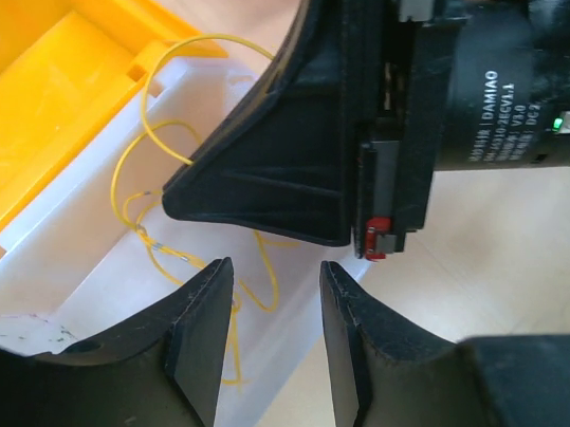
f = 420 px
Can you tell me which is farther away, point (x=299, y=344) or point (x=121, y=94)?
=> point (x=299, y=344)
Report the depth value at point (x=520, y=199). Answer in inches. Number only.
=> 10.4
nearer the camera? point (x=245, y=173) or point (x=259, y=73)
=> point (x=245, y=173)
What's the depth to point (x=297, y=373) in inches? Number only.
=> 9.0
Along the viewing direction, how far away is point (x=72, y=229) in inches? Number only.
=> 7.1
